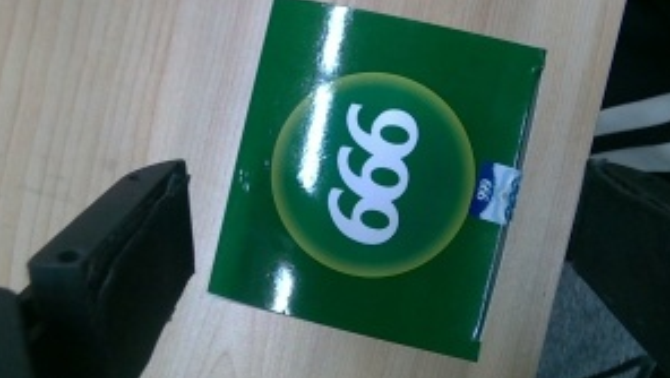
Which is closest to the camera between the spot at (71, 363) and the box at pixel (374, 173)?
spot at (71, 363)

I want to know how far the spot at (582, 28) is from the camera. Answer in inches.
7.7

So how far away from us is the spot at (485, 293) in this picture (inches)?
5.1

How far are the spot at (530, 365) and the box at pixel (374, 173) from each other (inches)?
5.1

